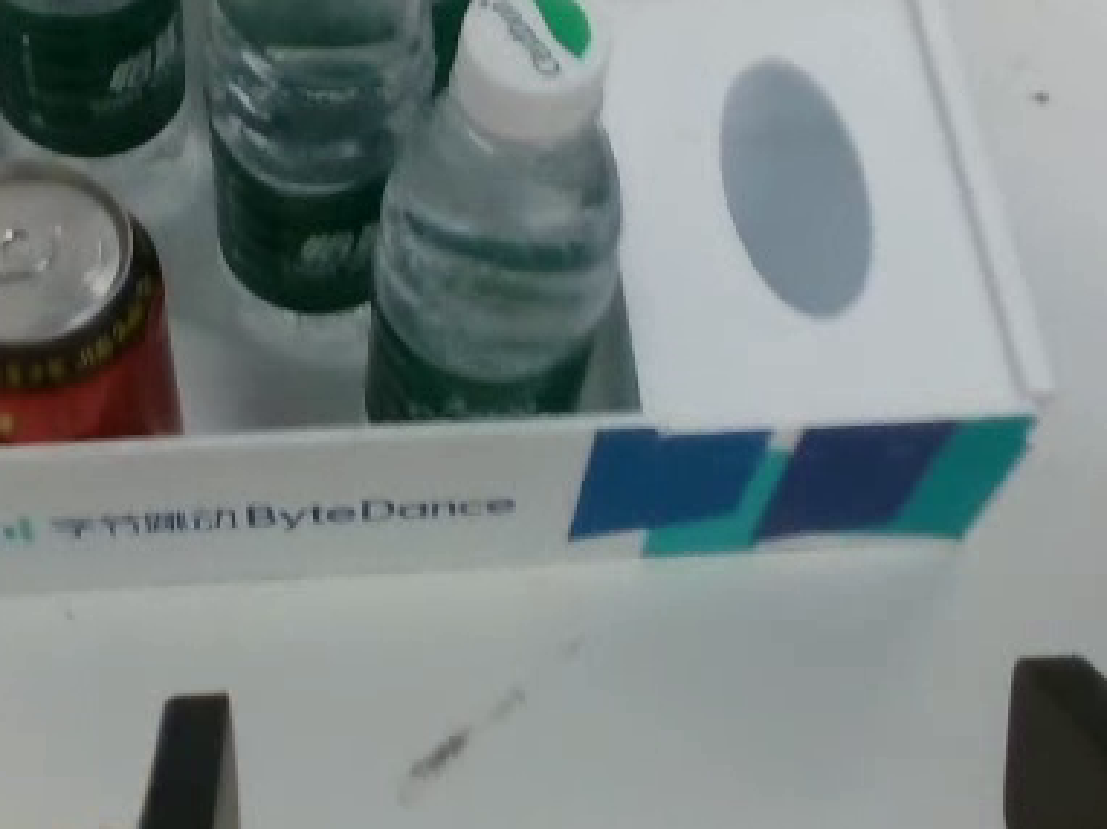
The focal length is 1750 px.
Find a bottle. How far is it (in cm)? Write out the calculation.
Pixel: (491, 207)
Opposite edges: (387, 194), (618, 208)
Span in the image = √((618 − 387)² + (208 − 194)²) = 231 px
Physical span ≈ 5.3 cm
Distance from the camera = focal length × physical span ÷ span in the image = 1750 × 5.3 ÷ 231 = 40.2 cm
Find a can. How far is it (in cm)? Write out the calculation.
Pixel: (27, 326)
Opposite edges: (18, 160), (50, 442)
Span in the image = √((50 − 18)² + (442 − 160)²) = 284 px
Physical span ≈ 7.0 cm
Distance from the camera = focal length × physical span ÷ span in the image = 1750 × 7.0 ÷ 284 = 43.1 cm
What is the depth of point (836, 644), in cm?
50.6
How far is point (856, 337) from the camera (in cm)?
46.6
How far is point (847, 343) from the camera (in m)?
0.47
